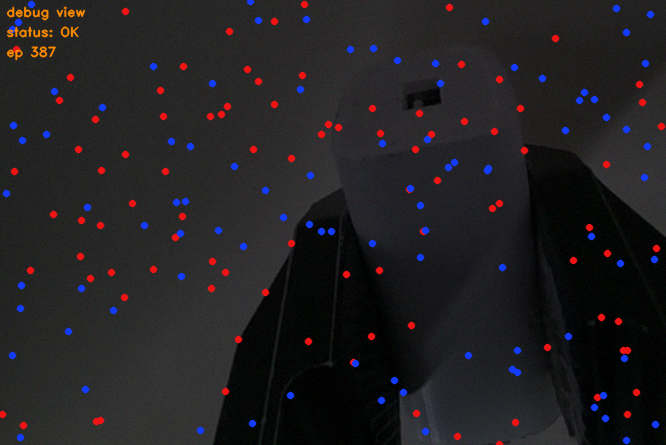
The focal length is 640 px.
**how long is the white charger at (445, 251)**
roughly 53 mm

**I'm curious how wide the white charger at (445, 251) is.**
roughly 20 mm

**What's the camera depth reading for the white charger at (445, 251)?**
roughly 73 mm

